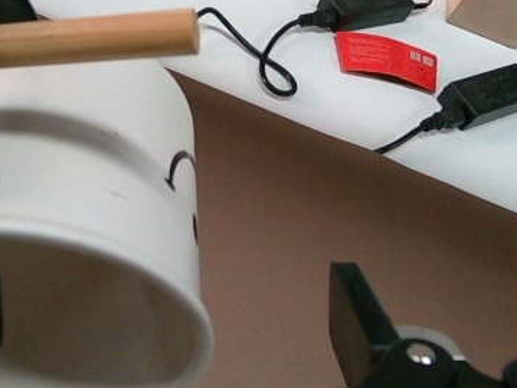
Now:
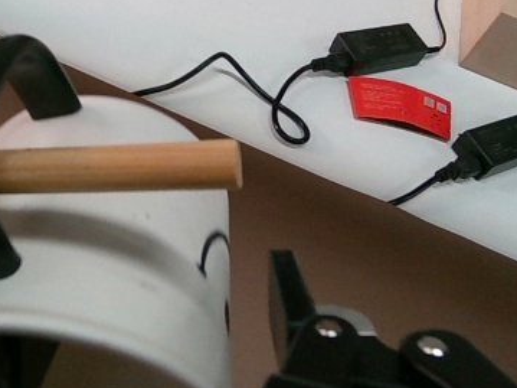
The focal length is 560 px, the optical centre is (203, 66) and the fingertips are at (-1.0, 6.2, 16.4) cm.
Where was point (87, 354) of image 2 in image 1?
[61, 256]
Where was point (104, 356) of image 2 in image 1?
[78, 258]
